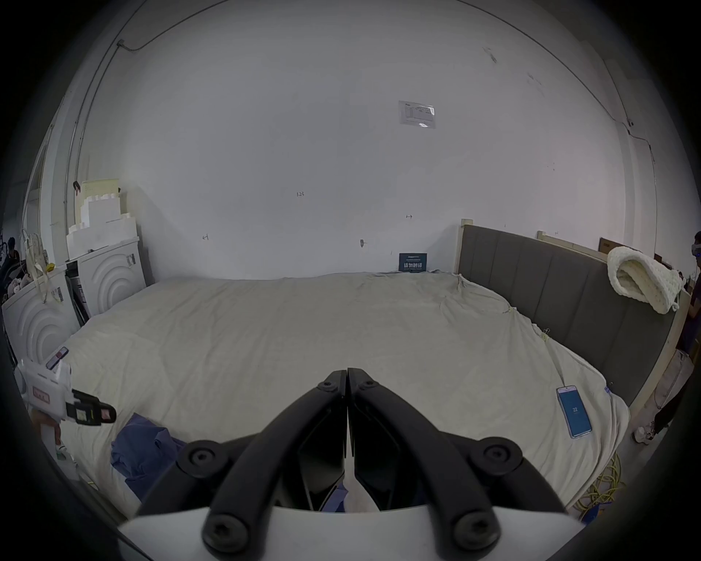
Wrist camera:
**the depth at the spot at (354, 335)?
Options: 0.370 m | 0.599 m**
0.599 m

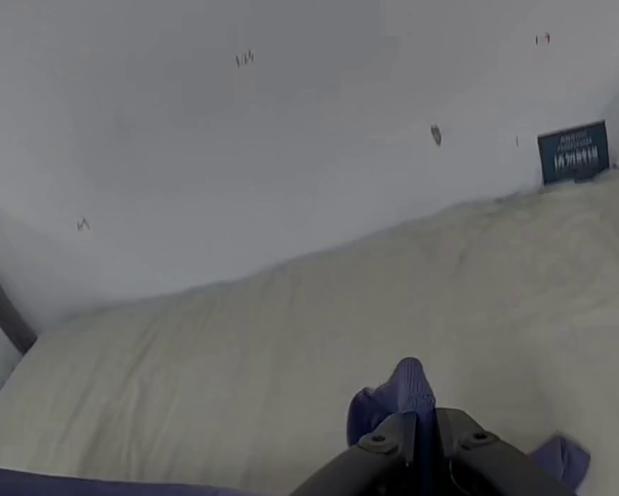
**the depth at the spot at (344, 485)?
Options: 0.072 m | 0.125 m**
0.072 m

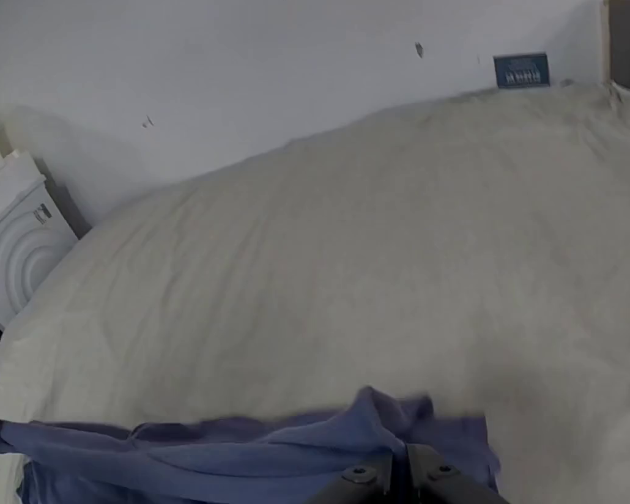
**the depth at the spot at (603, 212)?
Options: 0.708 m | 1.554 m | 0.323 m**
0.323 m

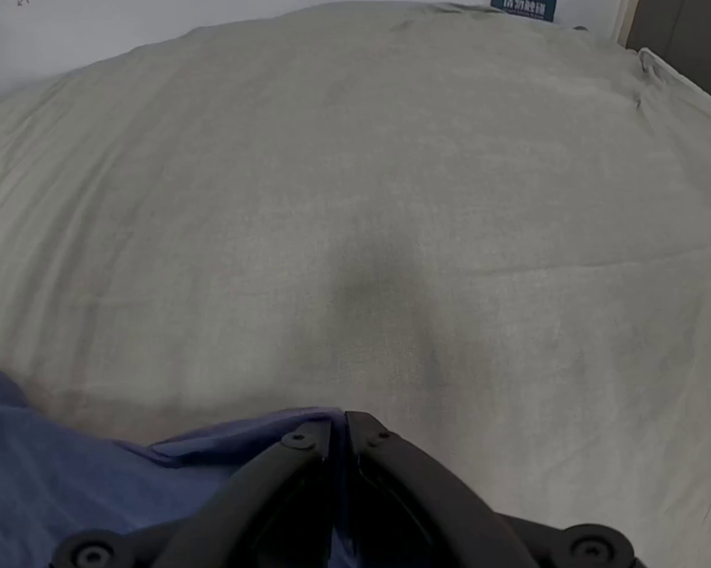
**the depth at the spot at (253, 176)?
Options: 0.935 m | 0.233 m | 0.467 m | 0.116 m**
0.233 m

